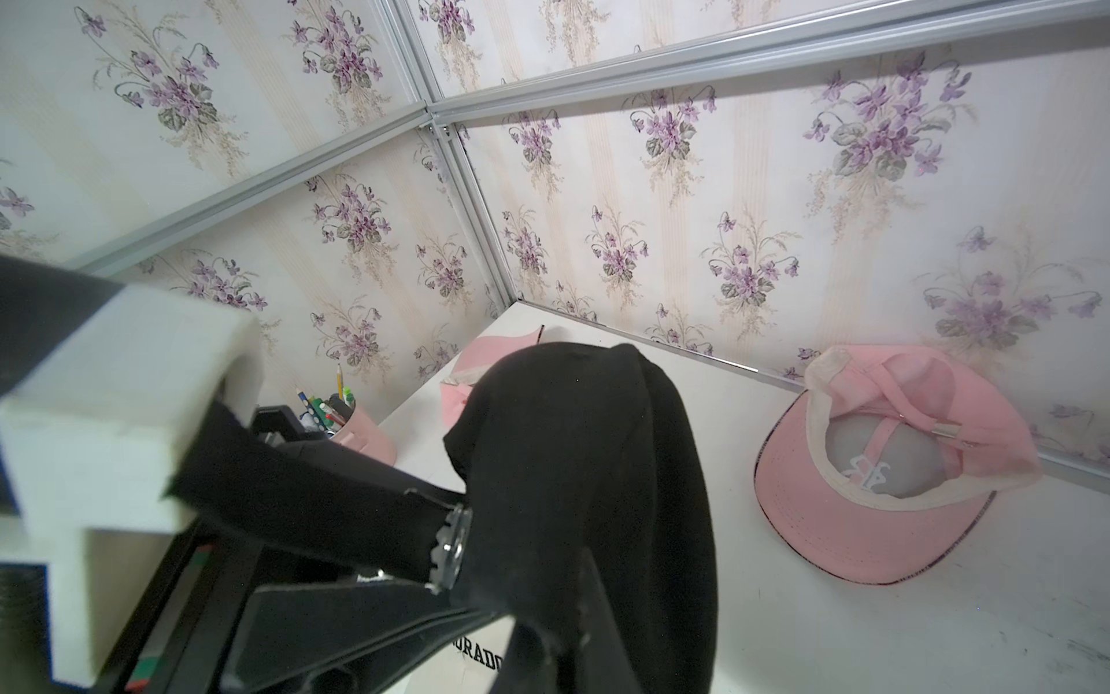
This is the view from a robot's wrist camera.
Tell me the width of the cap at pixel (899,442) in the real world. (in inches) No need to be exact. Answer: Around 10 inches
